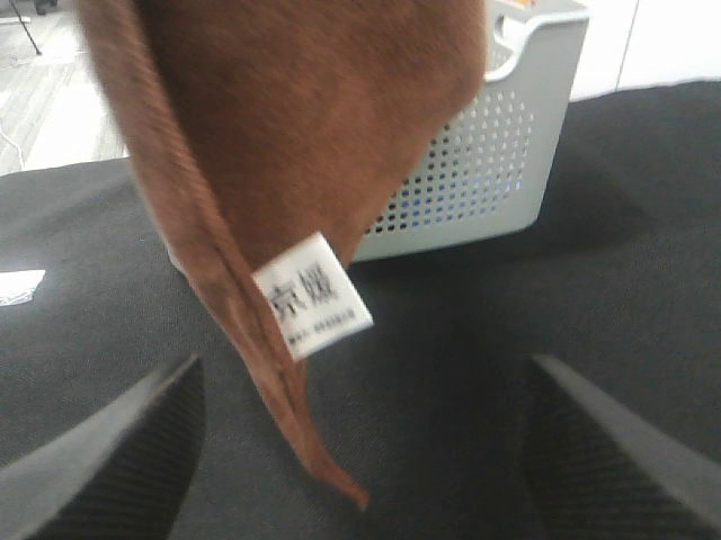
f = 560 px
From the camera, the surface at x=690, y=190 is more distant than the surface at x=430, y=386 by 17.9 centimeters.
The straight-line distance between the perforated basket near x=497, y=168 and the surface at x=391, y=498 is 24.4 centimeters.
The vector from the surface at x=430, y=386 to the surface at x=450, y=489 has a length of 6.8 centimeters.
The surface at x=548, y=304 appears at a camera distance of 40.5 centimeters.
